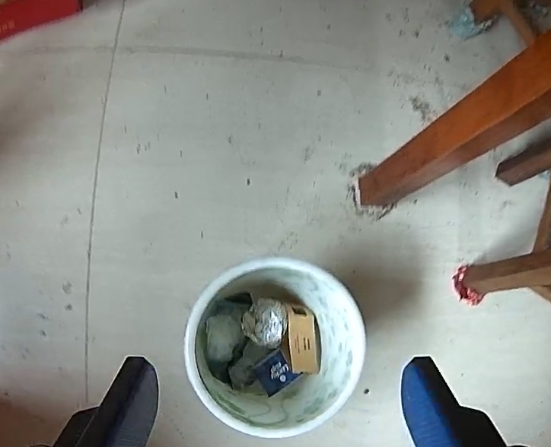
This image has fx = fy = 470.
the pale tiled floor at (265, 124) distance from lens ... 68.2 cm.
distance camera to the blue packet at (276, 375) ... 55.4 cm.
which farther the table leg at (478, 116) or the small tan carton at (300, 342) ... The small tan carton.
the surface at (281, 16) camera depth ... 72.6 cm.
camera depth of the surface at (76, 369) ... 56.6 cm.
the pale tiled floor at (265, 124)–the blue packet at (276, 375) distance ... 35.7 cm.
